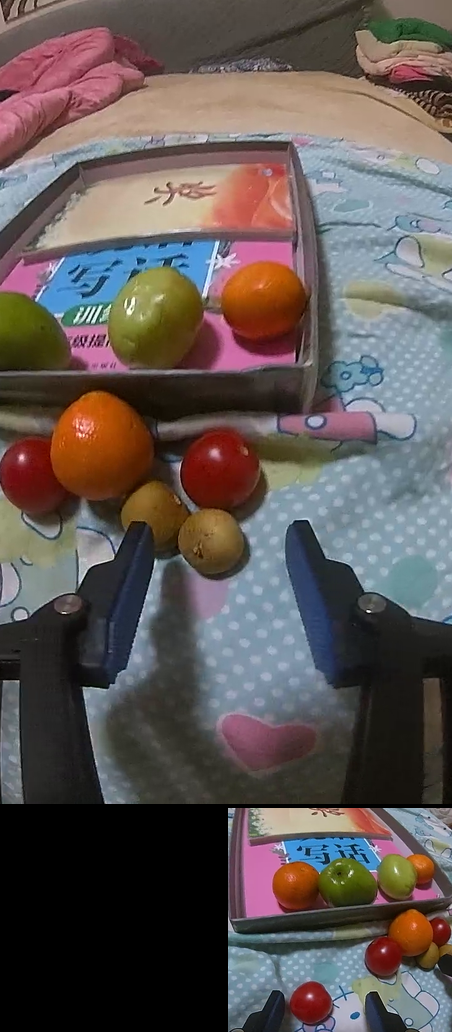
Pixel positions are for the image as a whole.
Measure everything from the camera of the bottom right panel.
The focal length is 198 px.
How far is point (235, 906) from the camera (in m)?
0.138
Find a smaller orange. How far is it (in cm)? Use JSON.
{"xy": [420, 869], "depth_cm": 19.4}
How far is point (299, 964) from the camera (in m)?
0.150
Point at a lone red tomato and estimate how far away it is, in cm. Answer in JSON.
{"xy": [310, 1002], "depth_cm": 12.5}
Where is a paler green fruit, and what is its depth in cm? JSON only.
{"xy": [396, 876], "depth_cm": 16.9}
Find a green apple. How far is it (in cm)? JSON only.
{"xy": [347, 883], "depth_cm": 13.2}
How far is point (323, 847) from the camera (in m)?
0.218
